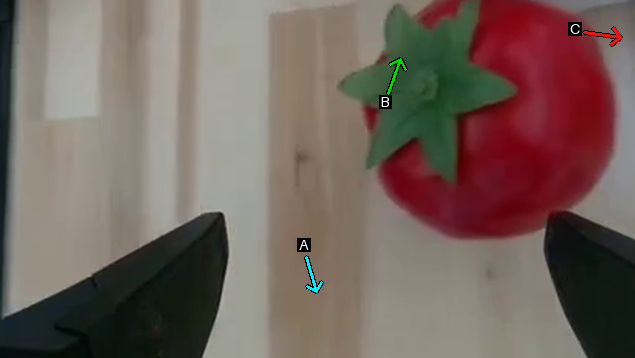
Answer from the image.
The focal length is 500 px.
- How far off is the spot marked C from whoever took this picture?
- 0.154 meters from the camera.
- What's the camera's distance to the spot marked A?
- Close to 0.192 meters.
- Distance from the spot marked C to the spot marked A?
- It comes to 0.139 meters.
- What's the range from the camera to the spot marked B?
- That's 0.121 meters.
